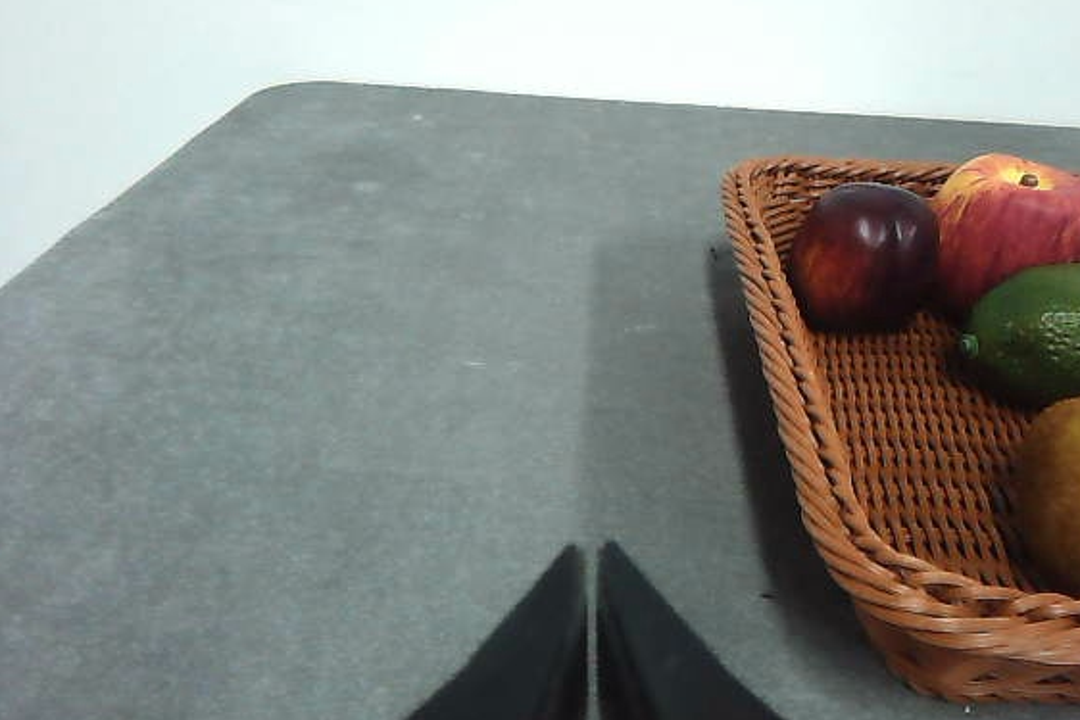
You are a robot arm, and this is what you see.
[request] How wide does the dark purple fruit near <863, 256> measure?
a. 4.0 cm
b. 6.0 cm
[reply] b
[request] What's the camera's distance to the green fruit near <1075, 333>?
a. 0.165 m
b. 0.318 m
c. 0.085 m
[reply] b
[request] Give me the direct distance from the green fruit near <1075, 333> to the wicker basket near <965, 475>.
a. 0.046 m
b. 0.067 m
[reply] b
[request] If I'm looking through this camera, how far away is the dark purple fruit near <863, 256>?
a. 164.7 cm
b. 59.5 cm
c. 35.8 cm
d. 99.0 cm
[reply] c
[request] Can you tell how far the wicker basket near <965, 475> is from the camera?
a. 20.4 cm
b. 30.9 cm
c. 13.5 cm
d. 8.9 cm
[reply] b
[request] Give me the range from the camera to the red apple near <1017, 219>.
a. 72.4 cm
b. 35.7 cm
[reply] b
